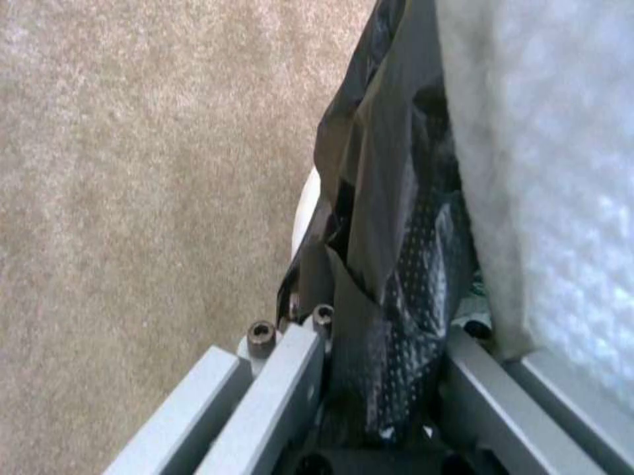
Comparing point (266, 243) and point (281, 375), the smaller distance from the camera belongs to point (281, 375).
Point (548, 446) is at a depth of 6.0 cm.
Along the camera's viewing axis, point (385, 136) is 7.7 cm out.
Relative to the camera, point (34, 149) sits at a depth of 31.7 cm.
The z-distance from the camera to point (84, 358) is 30.2 cm.
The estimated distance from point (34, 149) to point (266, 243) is 24.2 cm.
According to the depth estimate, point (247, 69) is 42.0 cm from the camera.
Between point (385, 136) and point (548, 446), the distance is 5.7 cm.
